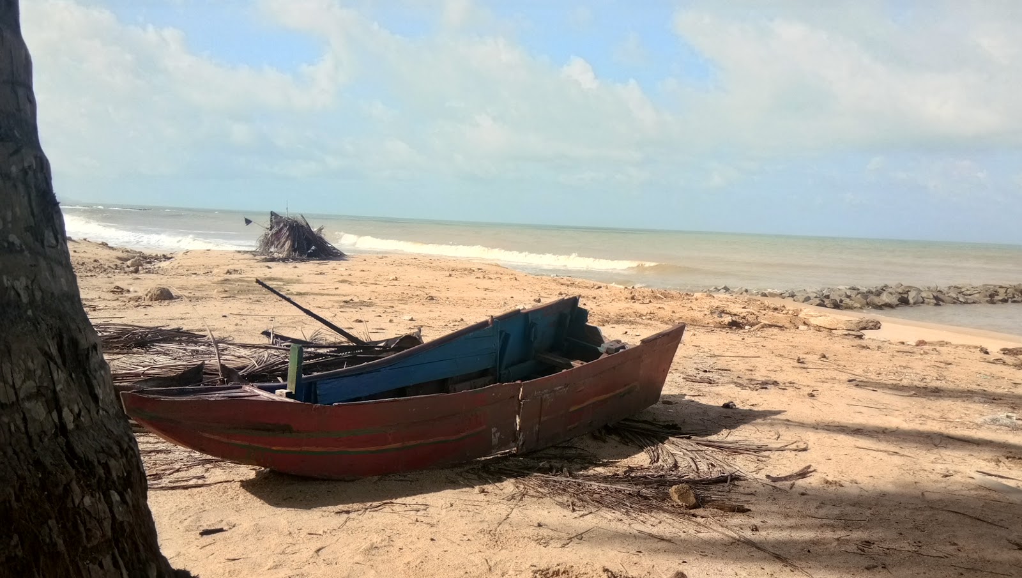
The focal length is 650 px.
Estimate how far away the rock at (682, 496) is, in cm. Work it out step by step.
Endpoints: (669, 497), (698, 497)
Real size: about 17.8 cm
Size in pixels = 698 - 669 = 29 px
Distance = focal length * real size / size in pixels = 650 * 17.8 / 29 = 399.0 cm
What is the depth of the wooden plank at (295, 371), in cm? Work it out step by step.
Endpoints: (296, 344), (293, 398)
Real size: about 33.8 cm
Size in pixels = sqrt((296 - 293)^2 + (398 - 344)^2) = 54 px
Distance = focal length * real size / size in pixels = 650 * 33.8 / 54 = 406.9 cm
